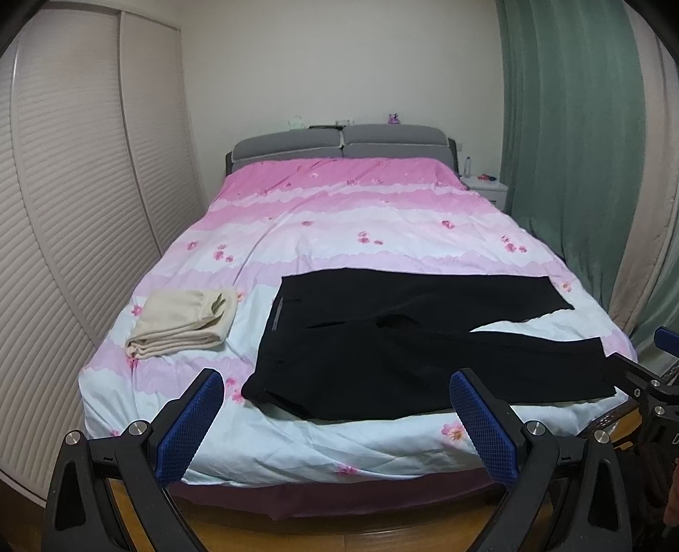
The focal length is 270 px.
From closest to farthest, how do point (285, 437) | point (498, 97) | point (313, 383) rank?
point (285, 437) < point (313, 383) < point (498, 97)

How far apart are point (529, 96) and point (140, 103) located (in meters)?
2.752

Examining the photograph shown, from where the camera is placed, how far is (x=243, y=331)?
0.658 meters

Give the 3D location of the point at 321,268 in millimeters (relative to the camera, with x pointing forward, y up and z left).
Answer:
(829, 24, 55)

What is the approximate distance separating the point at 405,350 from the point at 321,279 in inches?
12.69

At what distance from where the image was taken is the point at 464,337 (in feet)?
1.899

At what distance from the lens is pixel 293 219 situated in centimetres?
112.1

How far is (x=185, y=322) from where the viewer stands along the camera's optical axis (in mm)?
608

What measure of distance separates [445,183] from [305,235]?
0.966m

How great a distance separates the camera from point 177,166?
1794 millimetres

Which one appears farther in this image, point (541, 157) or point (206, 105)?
point (206, 105)

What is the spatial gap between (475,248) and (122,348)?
1.157m

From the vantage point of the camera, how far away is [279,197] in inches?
54.58

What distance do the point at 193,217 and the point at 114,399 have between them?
6.587ft

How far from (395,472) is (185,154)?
249.6 cm

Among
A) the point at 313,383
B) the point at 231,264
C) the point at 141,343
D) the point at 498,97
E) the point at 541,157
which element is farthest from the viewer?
the point at 498,97

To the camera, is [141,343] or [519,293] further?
[519,293]

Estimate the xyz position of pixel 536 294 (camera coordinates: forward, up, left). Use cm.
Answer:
(68.3, -4.7, -60.8)

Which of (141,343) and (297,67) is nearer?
(141,343)

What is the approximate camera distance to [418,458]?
0.385m

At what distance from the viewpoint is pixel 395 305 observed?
671 mm

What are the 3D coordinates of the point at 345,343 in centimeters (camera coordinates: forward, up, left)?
(56.2, -14.2, -1.2)

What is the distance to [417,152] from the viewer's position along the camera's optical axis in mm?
1868
